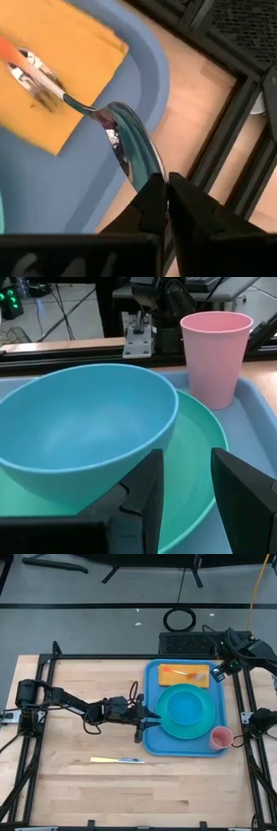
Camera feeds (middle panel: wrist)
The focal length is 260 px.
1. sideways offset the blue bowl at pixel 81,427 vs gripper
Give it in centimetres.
Left: 9.2 cm.
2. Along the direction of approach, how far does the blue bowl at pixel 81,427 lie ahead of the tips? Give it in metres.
0.152 m.
